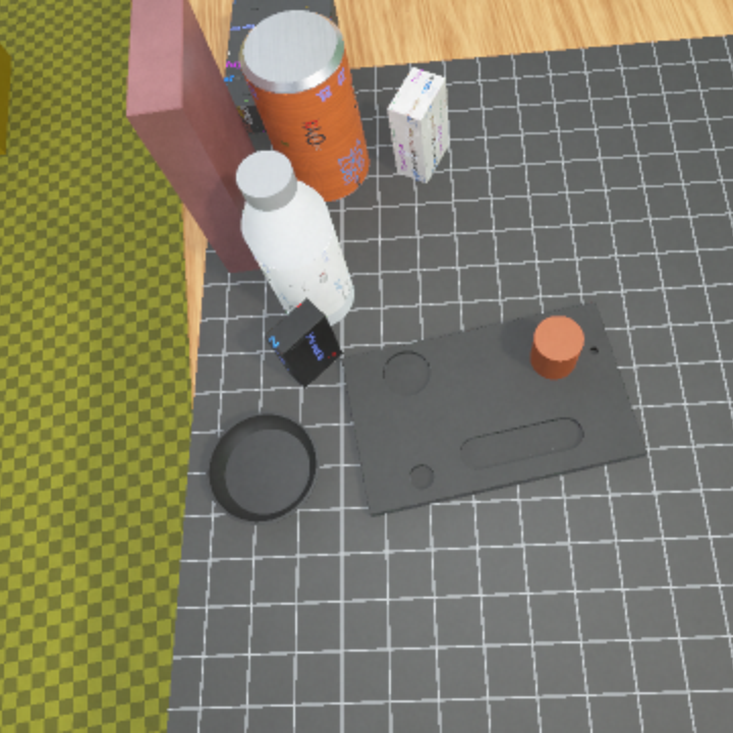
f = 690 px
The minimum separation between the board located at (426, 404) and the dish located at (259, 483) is 2.5 centimeters.
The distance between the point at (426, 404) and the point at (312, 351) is 8.1 centimeters.
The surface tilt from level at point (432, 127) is 90 deg.
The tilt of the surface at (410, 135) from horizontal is 90 deg.
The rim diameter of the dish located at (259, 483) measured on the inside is 6.9 centimeters.
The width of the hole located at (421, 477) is 1.6 centimeters.
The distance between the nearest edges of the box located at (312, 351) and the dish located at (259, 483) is 2.4 centimeters.
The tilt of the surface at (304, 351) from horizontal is 89 deg.
